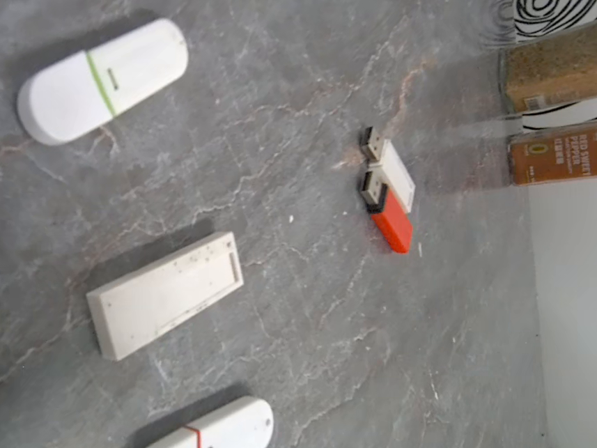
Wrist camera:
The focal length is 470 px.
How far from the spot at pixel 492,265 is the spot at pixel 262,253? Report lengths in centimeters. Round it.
The real-world distance between the spot at pixel 262,253 and the spot at pixel 492,265 is approximately 33 cm.
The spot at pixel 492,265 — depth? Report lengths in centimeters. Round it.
Seen from the camera, the spot at pixel 492,265 lies at a depth of 46 cm.
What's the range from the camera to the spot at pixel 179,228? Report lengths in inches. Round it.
Along the camera's viewing axis, the spot at pixel 179,228 is 6 in out.
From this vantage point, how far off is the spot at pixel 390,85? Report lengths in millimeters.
The range from the camera to the spot at pixel 390,85 is 296 mm.
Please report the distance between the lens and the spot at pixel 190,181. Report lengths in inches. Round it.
In this image, the depth of the spot at pixel 190,181 is roughly 6 in.
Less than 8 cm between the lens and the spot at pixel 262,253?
Nope
